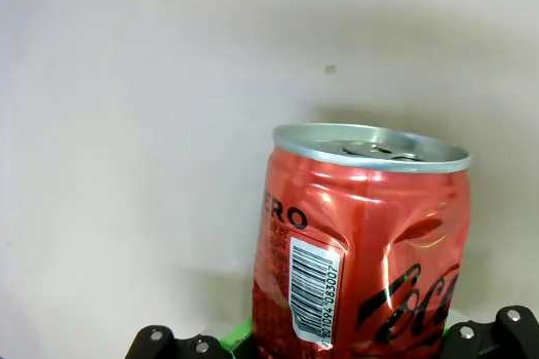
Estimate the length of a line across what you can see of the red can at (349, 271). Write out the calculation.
Actual span ≈ 5.5 cm
Edge pixels: (256, 260), (453, 285)
Apparent span = √((453 - 256)² + (285 - 260)²) = 199 px
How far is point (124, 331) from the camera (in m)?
0.17
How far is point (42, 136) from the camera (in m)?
0.14
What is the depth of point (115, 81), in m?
0.13
